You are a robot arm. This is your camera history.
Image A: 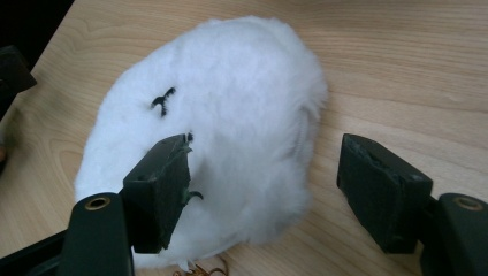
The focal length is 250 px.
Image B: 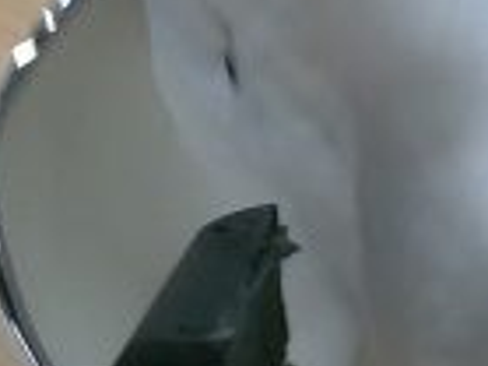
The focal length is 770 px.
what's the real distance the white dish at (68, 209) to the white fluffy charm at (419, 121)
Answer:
107 millimetres
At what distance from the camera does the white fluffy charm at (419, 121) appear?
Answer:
65 millimetres
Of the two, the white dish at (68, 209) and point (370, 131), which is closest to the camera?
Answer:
point (370, 131)
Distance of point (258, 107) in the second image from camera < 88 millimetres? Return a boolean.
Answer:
false
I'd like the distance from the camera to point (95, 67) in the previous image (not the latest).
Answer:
242 millimetres
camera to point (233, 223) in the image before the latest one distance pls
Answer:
88 millimetres
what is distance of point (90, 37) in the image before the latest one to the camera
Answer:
269 millimetres
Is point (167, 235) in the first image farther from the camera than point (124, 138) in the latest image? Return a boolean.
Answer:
false
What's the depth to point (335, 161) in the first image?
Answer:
109 millimetres
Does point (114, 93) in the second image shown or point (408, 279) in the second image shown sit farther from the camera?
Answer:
point (114, 93) in the second image shown
